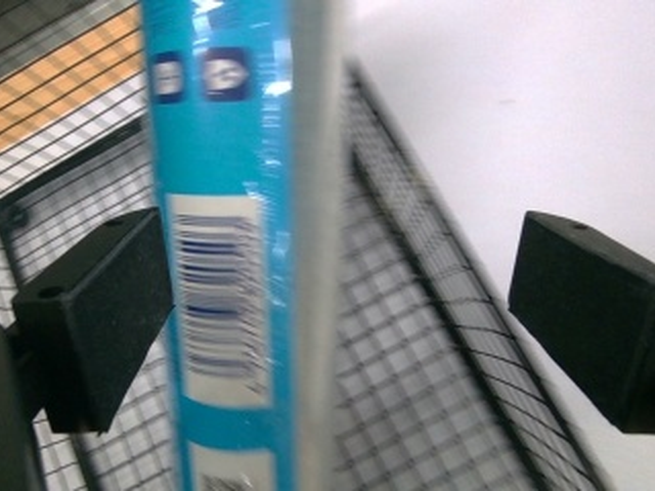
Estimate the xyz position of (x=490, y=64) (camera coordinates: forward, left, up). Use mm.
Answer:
(247, -89, 100)

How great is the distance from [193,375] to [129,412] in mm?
137

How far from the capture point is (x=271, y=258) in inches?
4.42

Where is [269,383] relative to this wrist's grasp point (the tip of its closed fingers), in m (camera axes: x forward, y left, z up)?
(0.007, 0.021, -0.035)

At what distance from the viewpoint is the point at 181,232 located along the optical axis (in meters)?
0.111

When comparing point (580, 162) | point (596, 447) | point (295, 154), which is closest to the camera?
point (295, 154)

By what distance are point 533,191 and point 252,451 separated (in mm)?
191

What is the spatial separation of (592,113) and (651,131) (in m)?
0.031

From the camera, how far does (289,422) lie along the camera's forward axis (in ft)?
0.397

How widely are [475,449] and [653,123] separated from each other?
191 millimetres

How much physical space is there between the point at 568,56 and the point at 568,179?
70 millimetres

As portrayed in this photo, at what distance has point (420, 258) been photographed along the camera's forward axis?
0.233 m

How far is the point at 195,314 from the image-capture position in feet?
0.381

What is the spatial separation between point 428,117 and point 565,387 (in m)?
0.154

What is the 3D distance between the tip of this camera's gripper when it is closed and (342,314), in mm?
123

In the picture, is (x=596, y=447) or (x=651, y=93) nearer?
(x=596, y=447)

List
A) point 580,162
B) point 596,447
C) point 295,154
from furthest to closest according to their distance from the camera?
point 580,162 > point 596,447 > point 295,154

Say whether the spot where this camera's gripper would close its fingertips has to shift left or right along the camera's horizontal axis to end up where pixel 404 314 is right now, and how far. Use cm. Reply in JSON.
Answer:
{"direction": "right", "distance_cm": 3.3}

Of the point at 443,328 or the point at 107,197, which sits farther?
the point at 107,197

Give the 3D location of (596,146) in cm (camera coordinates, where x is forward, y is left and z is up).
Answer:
(23.7, -14.1, 5.2)

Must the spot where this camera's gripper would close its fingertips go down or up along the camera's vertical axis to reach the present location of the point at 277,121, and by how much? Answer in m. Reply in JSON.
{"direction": "up", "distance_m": 0.031}

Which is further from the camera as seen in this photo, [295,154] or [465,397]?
[465,397]

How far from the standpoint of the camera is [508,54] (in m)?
0.248

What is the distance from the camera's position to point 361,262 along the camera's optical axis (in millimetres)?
235

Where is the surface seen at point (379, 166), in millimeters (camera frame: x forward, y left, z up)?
(241, -28, 42)

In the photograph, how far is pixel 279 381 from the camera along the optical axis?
119mm

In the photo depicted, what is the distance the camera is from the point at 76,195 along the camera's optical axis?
254mm
